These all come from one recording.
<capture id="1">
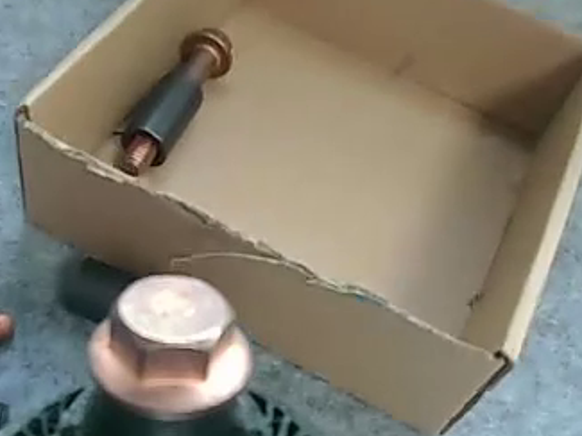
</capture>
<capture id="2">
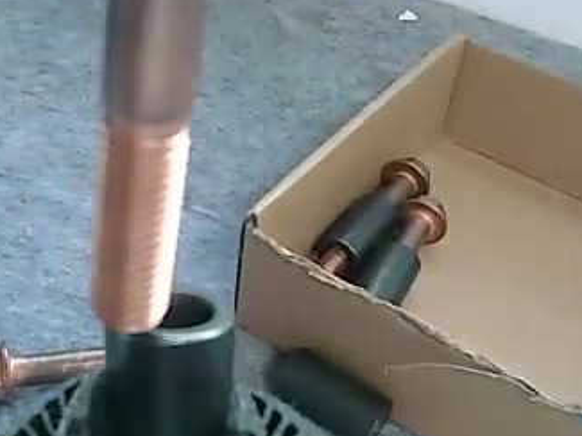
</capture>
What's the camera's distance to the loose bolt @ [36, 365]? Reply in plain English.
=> Relative to the camera, the loose bolt @ [36, 365] sits at a depth of 25.0 cm.
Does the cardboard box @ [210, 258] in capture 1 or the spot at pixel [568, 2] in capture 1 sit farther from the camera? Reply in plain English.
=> Depth comparison of the cardboard box @ [210, 258] in capture 1 and the spot at pixel [568, 2] in capture 1: the farther is the spot at pixel [568, 2] in capture 1.
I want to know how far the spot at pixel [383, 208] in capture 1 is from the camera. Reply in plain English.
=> As far as I can tell, the spot at pixel [383, 208] in capture 1 is 30.9 cm from the camera.
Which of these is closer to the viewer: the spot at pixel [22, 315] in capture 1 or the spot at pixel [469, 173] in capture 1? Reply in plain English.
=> Measured from the camera, the closer of the spot at pixel [22, 315] in capture 1 and the spot at pixel [469, 173] in capture 1 is the spot at pixel [22, 315] in capture 1.
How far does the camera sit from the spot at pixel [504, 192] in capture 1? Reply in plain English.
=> Measured from the camera, the spot at pixel [504, 192] in capture 1 is 32.9 cm away.
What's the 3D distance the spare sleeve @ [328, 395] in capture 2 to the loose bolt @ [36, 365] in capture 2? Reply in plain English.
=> From the spare sleeve @ [328, 395] in capture 2 to the loose bolt @ [36, 365] in capture 2 it is 9.3 cm.
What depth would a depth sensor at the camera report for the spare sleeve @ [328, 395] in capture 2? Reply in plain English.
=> Along the camera's viewing axis, the spare sleeve @ [328, 395] in capture 2 is 25.5 cm out.
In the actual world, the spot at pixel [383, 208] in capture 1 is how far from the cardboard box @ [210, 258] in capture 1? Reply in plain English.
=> The vector from the spot at pixel [383, 208] in capture 1 to the cardboard box @ [210, 258] in capture 1 has a length of 9.5 cm.
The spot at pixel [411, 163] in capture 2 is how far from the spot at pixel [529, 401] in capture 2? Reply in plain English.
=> The distance separating the spot at pixel [529, 401] in capture 2 and the spot at pixel [411, 163] in capture 2 is roughly 13.5 cm.
